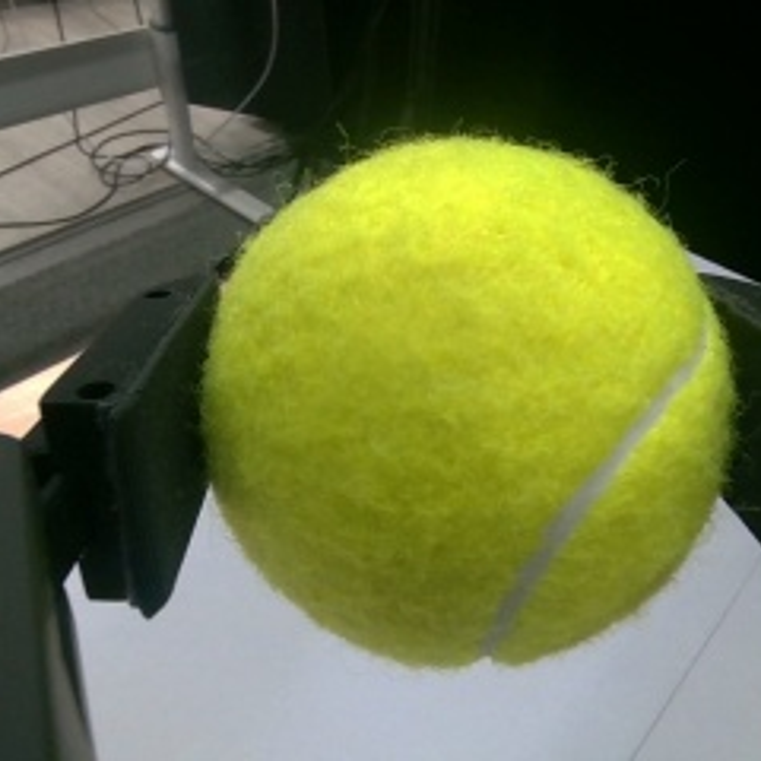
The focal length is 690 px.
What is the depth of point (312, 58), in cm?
174.7
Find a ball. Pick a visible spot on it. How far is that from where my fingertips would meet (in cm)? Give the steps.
Where the fingertips would meet: at (438, 350), depth ≈ 10.8 cm
Ball: at (458, 394), depth ≈ 5.4 cm
Forward = object depth − fingertip depth = 5.4 − 10.8 = -5.4 cm
Right of the fingertips ≈ -0.1 cm
Down from the fingertips ≈ 0.6 cm
Straight-line distance = √(forward² + right² + down²) = √((-5.4)² + (-0.1)² + 0.6²) = 5.4 cm
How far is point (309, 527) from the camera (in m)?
0.06
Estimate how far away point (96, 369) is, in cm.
8.0
